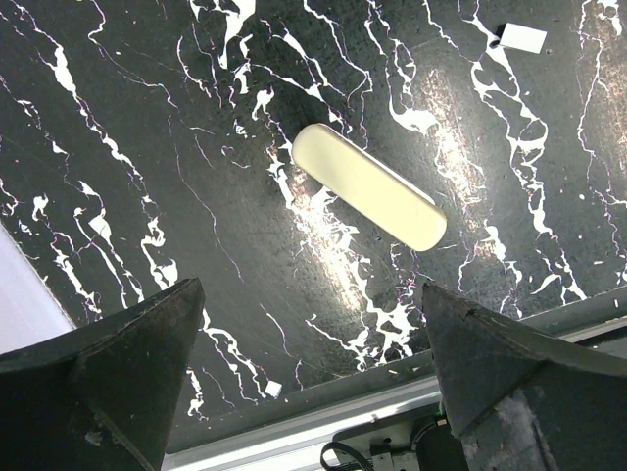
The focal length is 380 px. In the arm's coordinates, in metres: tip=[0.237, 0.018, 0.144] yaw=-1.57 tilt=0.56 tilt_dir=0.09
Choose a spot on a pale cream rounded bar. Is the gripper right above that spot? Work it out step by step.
Pale cream rounded bar: pixel (373, 188)
Going straight down, the gripper lands at: (323, 209)
Offset right in the picture ~ 0.030 m
Offset up in the picture ~ 0.025 m
Picture right, in the arm's axes = (cos(yaw), sin(yaw)) = (cos(-1.57), sin(-1.57)) = (0.001, -1.000)
Picture up, in the arm's axes = (-sin(yaw), cos(yaw)) = (1.000, 0.001)
Move = offset right * picture right + offset up * picture up = 0.030 * (0.001, -1.000) + 0.025 * (1.000, 0.001) = (0.025, -0.030) m
New position = tip + move = (0.237, 0.018) + (0.025, -0.030) = (0.262, -0.012) m
Distance to move = sqrt(0.025**2 + (-0.030)**2) = 0.039 m
Lined up (within 0.02 m)? 0.039 >= 0.02, so no
